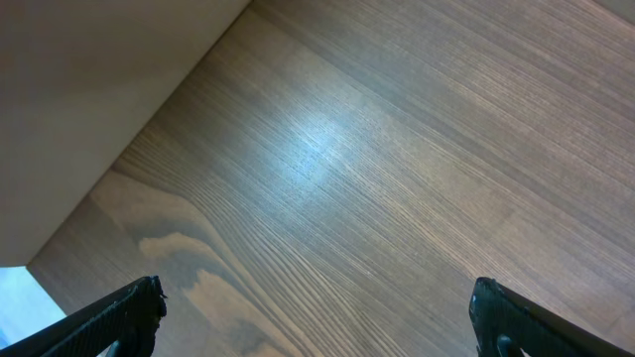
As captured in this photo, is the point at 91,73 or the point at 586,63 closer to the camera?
the point at 91,73

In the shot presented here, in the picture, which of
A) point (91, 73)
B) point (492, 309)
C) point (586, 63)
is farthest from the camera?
point (586, 63)

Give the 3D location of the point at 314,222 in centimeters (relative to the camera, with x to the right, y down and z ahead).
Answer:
(-0.6, 5.9, 43.6)

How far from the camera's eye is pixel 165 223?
467mm

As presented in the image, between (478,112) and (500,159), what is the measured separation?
68 mm

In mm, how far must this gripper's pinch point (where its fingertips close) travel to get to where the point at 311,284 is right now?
347

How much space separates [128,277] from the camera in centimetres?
46.5

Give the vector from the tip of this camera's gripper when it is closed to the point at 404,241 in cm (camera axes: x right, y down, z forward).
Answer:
(11.2, 4.7, 32.1)

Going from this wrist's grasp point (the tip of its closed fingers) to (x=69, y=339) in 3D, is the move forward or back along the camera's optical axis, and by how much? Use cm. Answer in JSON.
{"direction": "back", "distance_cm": 3.2}

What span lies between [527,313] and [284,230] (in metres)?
0.38

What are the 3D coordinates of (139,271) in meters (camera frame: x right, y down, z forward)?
(-0.259, 0.133, 0.463)

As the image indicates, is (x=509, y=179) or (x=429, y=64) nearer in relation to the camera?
(x=509, y=179)

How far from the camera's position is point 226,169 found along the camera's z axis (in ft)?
1.52

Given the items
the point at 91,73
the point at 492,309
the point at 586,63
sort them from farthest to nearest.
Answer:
the point at 586,63, the point at 91,73, the point at 492,309

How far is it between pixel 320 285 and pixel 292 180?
0.475 feet

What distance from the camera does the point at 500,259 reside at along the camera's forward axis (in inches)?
15.66

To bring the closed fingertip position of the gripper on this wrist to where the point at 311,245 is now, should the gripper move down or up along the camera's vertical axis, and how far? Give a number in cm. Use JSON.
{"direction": "down", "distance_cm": 5.5}

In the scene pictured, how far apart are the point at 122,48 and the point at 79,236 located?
293 millimetres

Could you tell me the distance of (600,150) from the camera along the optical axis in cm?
39.8

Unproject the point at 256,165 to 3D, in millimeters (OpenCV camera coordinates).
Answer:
(-88, -20, 458)

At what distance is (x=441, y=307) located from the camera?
1.313ft

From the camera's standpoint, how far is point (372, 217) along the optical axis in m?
0.43

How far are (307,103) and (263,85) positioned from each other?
0.237 ft

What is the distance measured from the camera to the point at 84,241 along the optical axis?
0.48 meters

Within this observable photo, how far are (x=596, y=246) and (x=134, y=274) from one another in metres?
0.61

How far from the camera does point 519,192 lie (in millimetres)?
405

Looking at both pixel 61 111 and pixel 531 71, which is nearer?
pixel 61 111
